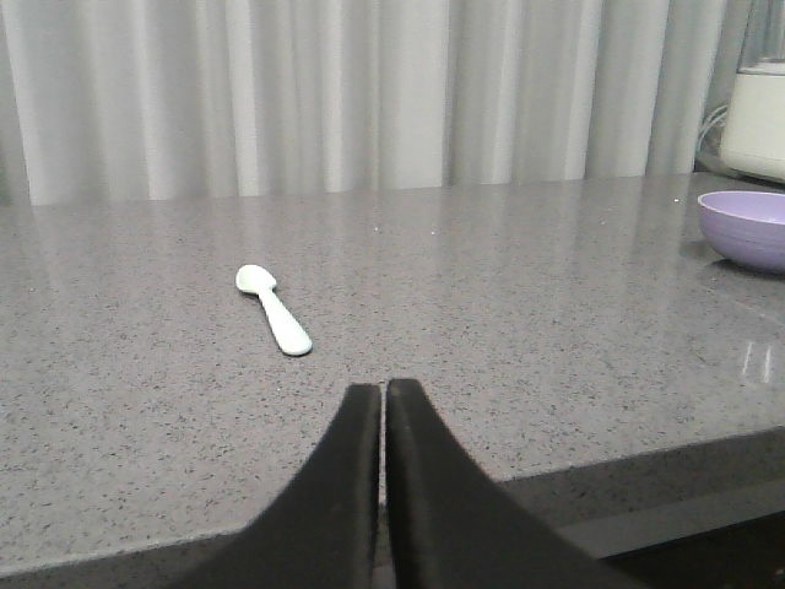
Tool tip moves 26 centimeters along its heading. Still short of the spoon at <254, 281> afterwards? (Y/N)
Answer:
Y
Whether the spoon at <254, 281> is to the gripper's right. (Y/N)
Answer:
N
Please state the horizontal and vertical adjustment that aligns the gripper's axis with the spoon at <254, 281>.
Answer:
9.8 centimeters to the left and 12.5 centimeters down
